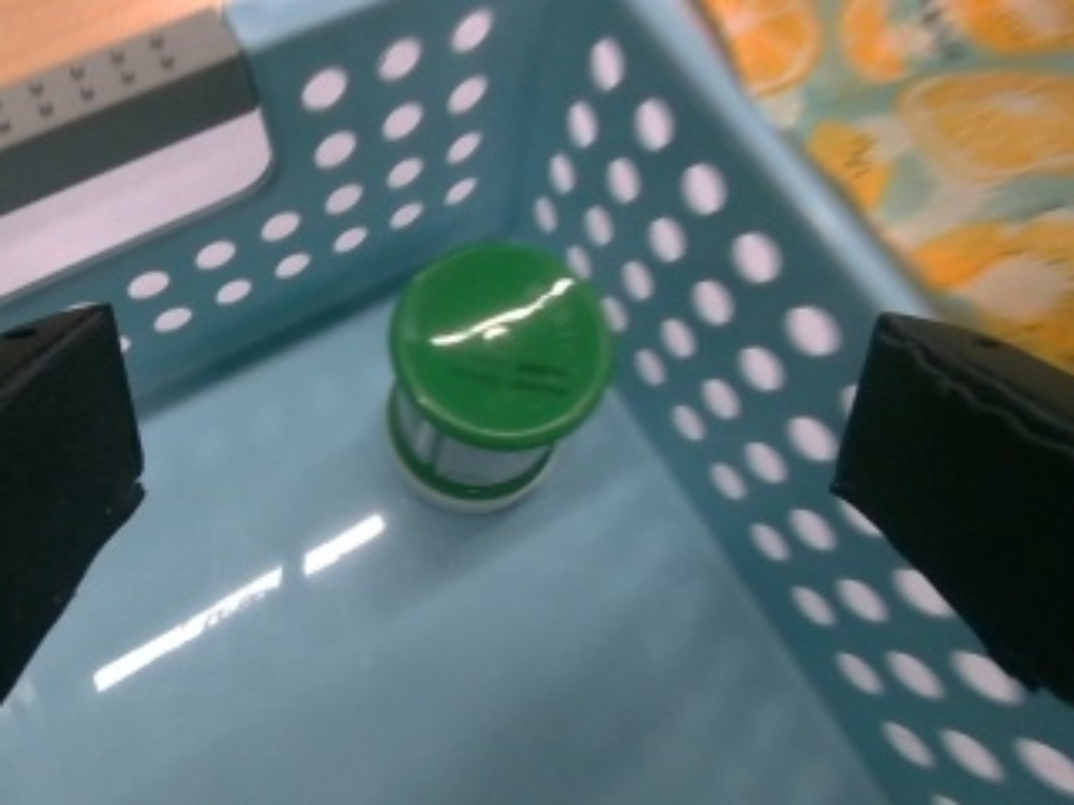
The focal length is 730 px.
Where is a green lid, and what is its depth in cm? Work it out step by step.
Position in the image: (501, 357)
Endpoints: (391, 347), (609, 347)
Size in pixels = 609 − 391 = 218 px
Physical size ≈ 3.8 cm
Depth = focal length × physical size ÷ size in pixels = 730 × 3.8 ÷ 218 = 12.7 cm
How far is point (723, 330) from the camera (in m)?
0.136
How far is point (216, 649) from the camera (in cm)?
16.0
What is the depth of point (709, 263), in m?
0.131
